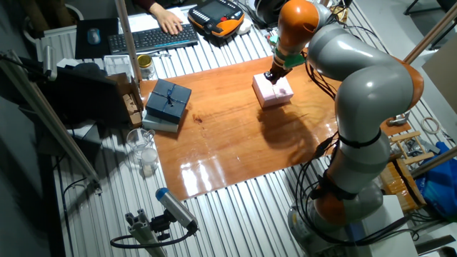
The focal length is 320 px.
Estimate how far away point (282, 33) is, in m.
1.07
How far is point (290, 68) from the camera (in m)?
1.33
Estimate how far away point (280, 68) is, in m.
1.25
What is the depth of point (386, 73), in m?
0.76
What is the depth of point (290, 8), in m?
1.00
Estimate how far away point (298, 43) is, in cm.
107.7
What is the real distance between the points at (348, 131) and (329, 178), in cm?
19.5
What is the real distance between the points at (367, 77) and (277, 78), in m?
0.64
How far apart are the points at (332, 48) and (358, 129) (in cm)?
23.6
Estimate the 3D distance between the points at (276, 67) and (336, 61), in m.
0.41
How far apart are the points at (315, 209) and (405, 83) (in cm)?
44.9
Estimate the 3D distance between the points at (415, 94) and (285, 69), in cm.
56.3
